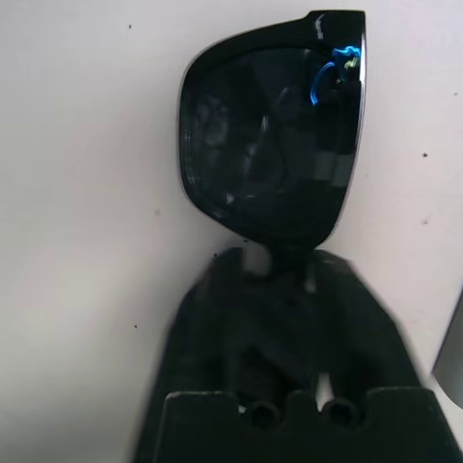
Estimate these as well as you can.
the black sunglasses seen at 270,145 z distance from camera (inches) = 4.3
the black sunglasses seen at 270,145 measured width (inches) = 2.1
